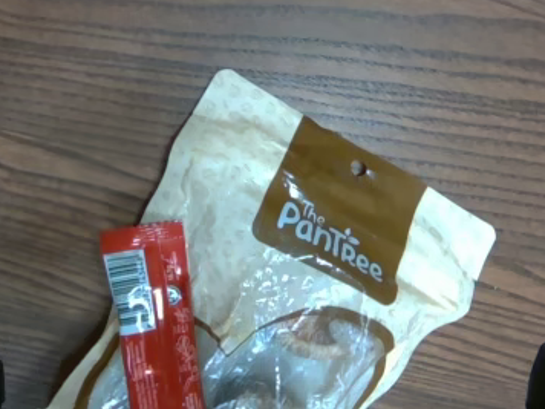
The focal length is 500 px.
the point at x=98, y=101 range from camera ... 21.3 cm
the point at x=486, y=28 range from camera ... 24.3 cm
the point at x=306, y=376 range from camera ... 21.3 cm
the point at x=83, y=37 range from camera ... 21.1 cm
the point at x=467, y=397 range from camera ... 25.1 cm
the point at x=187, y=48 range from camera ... 21.9 cm
